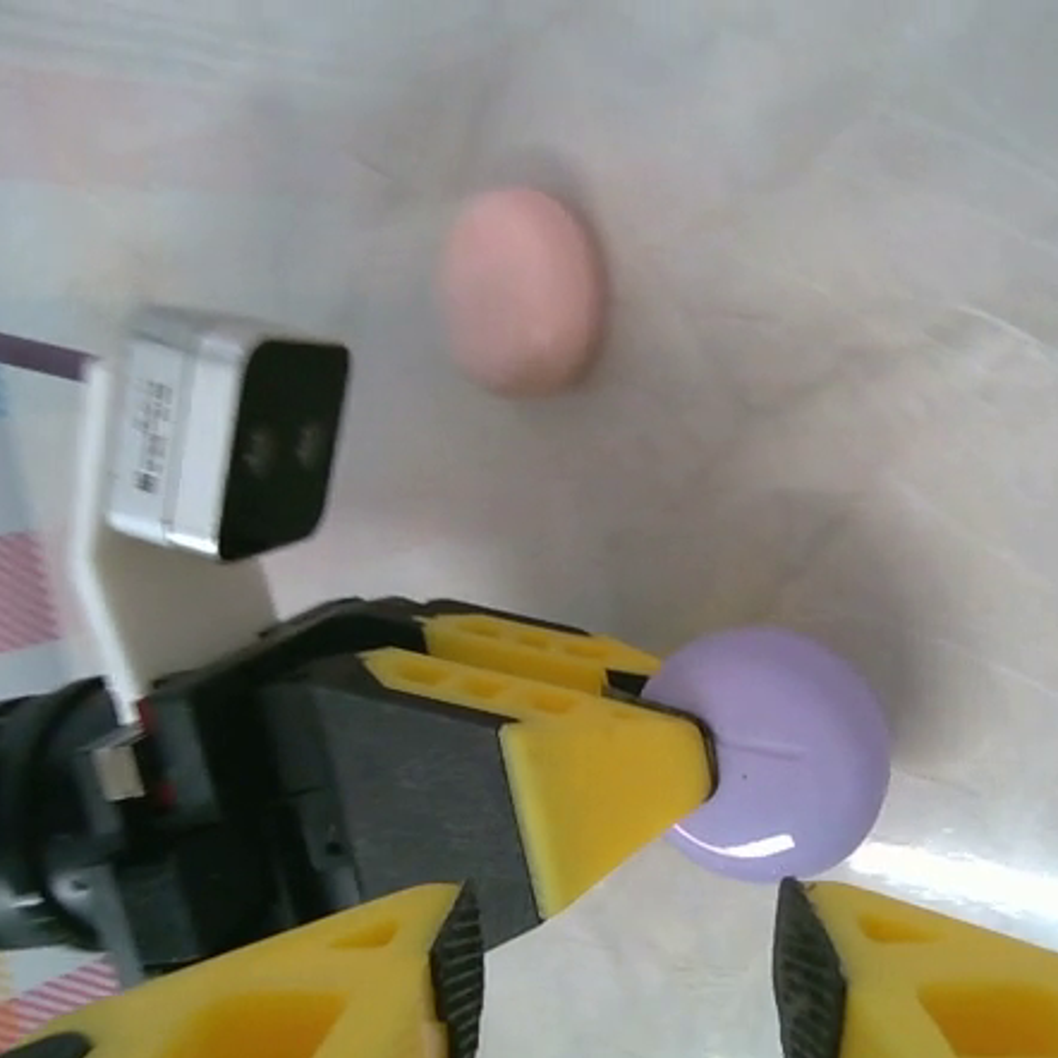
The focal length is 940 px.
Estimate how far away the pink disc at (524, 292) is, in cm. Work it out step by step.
Physical size ≈ 4.6 cm
Edge pixels: (524, 187), (524, 393)
Size in the image = 393 − 187 = 206 px
Distance = focal length × physical size / size in the image = 940 × 4.6 / 206 = 21.0 cm
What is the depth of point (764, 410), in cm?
19.7
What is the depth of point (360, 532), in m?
0.33
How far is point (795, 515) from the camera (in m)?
0.20
